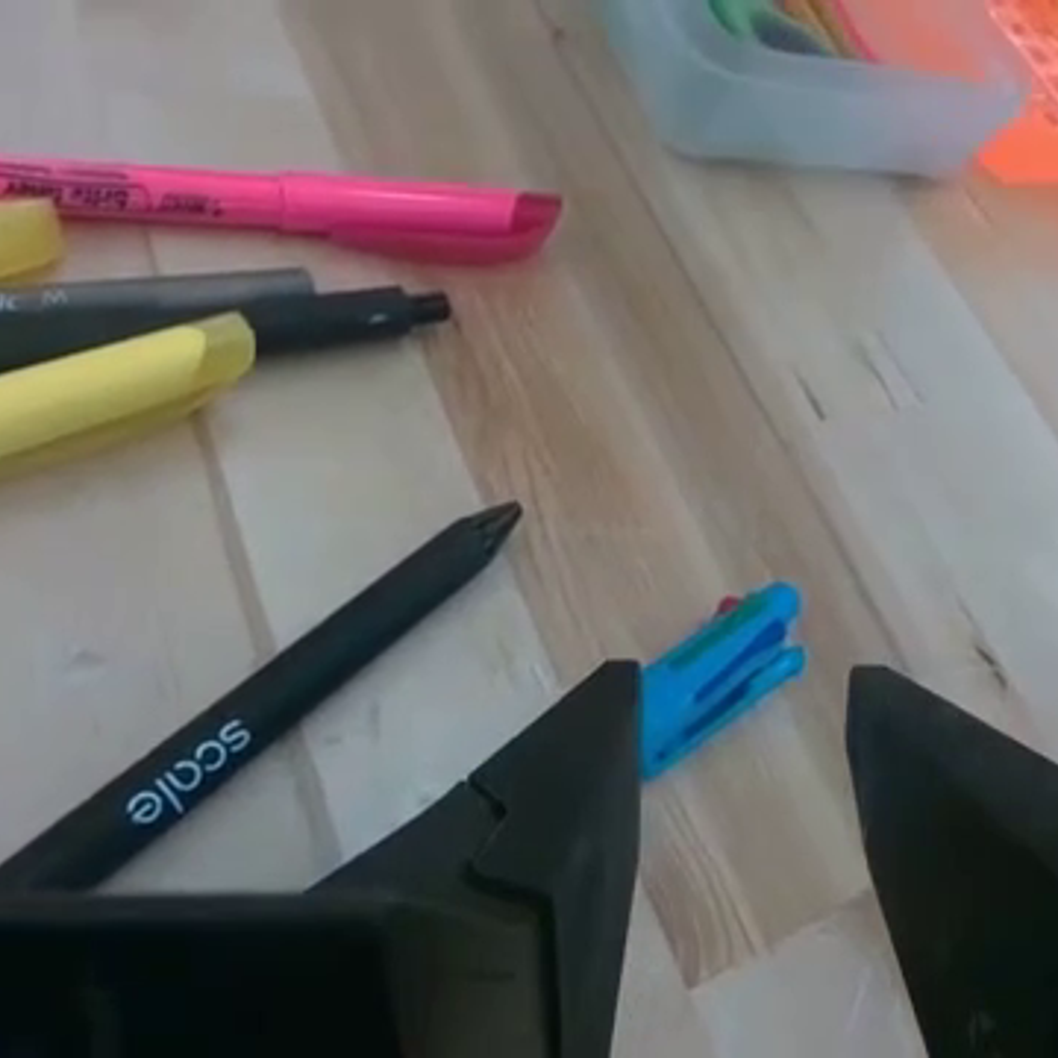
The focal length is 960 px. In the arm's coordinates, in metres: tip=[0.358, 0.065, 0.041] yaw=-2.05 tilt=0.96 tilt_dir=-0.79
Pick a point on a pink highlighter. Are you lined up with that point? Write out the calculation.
Pink highlighter: pixel (186, 198)
Spot straight below the gripper: (567, 825)
Error right in the image ≈ -0.085 m
Error up in the image ≈ 0.107 m
Image right, in the arm's axes = (cos(yaw), sin(yaw)) = (cos(-2.05), sin(-2.05)) = (-0.461, -0.887)
Image up, in the arm's axes = (-sin(yaw), cos(yaw)) = (0.887, -0.461)
Move = error right × image right + error up × image up = -0.085 × (-0.461, -0.887) + 0.107 × (0.887, -0.461) = (0.134, 0.026) m
Goal = tip + move = (0.358, 0.065) + (0.134, 0.026) = (0.492, 0.091) m
Length of the move = √(0.134² + 0.026²) = 0.136 m
Lined up (within 0.02 m)? 0.136 ≥ 0.02, so no
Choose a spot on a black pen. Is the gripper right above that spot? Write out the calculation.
Black pen: pixel (274, 721)
Spot straight below the gripper: (567, 825)
Error right in the image ≈ -0.048 m
Error up in the image ≈ 0.008 m
Image right, in the arm's axes = (cos(yaw), sin(yaw)) = (cos(-2.05), sin(-2.05)) = (-0.461, -0.887)
Image up, in the arm's axes = (-sin(yaw), cos(yaw)) = (0.887, -0.461)
Move = error right × image right + error up × image up = -0.048 × (-0.461, -0.887) + 0.008 × (0.887, -0.461) = (0.029, 0.039) m
Goal = tip + move = (0.358, 0.065) + (0.029, 0.039) = (0.387, 0.104) m
Length of the move = √(0.029² + 0.039²) = 0.049 m
Lined up (within 0.02 m)? 0.049 ≥ 0.02, so no
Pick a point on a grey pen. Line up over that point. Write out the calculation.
Grey pen: pixel (39, 307)
Spot straight below the gripper: (567, 825)
Error right in the image ≈ -0.098 m
Error up in the image ≈ 0.071 m
Image right, in the arm's axes = (cos(yaw), sin(yaw)) = (cos(-2.05), sin(-2.05)) = (-0.461, -0.887)
Image up, in the arm's axes = (-sin(yaw), cos(yaw)) = (0.887, -0.461)
Move = error right × image right + error up × image up = -0.098 × (-0.461, -0.887) + 0.071 × (0.887, -0.461) = (0.108, 0.054) m
Goal = tip + move = (0.358, 0.065) + (0.108, 0.054) = (0.466, 0.119) m
Length of the move = √(0.108² + 0.054²) = 0.121 m
Lined up already (within 0.02 m)? 0.121 ≥ 0.02, so no
